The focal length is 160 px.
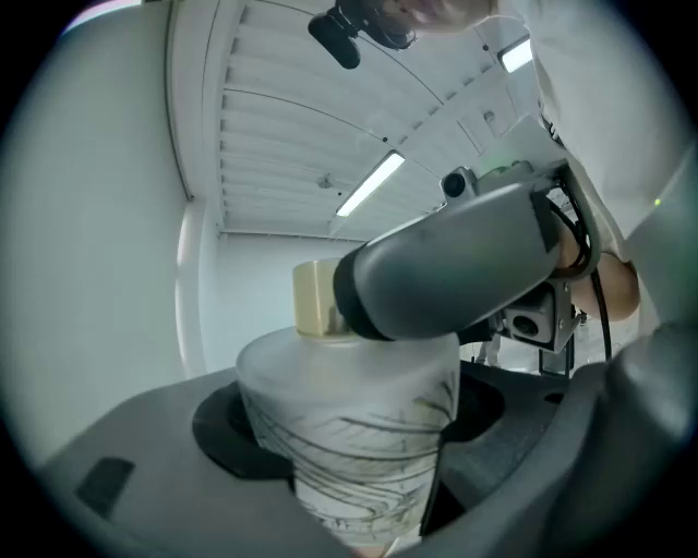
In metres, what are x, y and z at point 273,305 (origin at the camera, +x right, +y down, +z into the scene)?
(-1.294, 0.484, 2.562)

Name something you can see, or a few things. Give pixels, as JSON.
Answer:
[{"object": "frosted white bottle", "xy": [349, 436]}, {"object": "gold cap", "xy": [314, 300]}]

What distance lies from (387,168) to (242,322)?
293.6cm

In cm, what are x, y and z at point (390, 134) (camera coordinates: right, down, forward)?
(49.3, -175.8, 162.0)

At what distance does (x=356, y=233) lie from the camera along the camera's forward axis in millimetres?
3730

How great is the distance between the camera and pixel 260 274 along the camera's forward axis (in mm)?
2583

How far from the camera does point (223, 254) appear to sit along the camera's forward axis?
233.7 centimetres

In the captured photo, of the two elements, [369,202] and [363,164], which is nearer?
[363,164]

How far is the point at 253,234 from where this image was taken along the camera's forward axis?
267.4cm

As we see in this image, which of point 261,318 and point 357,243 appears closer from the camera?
point 261,318

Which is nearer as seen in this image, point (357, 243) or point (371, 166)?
point (371, 166)

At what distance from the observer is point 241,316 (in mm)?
2268

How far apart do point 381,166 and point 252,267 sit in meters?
2.461

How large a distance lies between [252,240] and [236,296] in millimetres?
1038

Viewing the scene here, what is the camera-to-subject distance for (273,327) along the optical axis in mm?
2469

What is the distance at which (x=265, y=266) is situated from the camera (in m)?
2.659

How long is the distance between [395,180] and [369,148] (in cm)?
78.0

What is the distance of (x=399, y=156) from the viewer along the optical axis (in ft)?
4.893
